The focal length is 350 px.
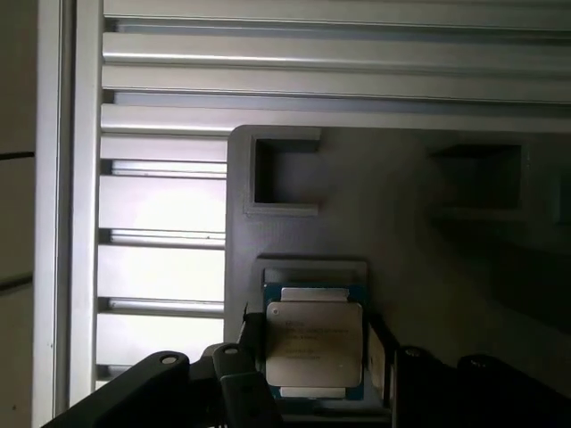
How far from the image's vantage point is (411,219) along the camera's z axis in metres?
0.19

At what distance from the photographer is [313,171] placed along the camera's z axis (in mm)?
190

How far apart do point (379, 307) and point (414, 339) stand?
0.03 meters

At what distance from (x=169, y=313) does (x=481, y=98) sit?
213 mm

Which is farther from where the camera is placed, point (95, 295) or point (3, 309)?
point (3, 309)

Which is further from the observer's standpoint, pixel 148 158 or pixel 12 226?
pixel 12 226

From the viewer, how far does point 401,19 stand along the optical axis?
19.3 centimetres

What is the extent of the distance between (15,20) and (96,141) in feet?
3.83

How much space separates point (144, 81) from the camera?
0.644 feet

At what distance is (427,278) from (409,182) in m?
0.05

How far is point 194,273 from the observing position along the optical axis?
0.656 feet

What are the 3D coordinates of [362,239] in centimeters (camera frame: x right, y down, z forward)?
(4.1, 1.1, 19.0)

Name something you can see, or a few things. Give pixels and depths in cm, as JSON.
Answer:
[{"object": "dark grey plastic fixture plate", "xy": [428, 268], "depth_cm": 19.1}]

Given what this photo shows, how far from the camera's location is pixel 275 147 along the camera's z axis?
0.570 feet

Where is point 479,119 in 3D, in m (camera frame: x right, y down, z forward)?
(0.107, -0.055, 0.194)

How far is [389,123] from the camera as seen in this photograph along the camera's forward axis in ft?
0.64

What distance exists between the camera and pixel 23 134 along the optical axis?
1001mm

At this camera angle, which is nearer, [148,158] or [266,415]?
[266,415]
